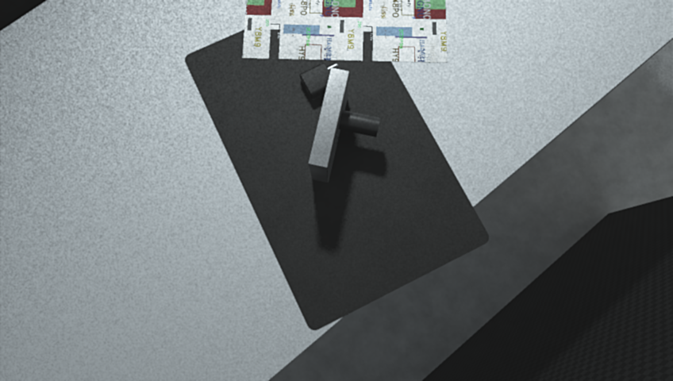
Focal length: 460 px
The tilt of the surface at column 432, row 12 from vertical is 90 degrees.
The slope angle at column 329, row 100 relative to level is 0 degrees.
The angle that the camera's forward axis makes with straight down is 12 degrees.
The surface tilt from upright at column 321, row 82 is 90 degrees.
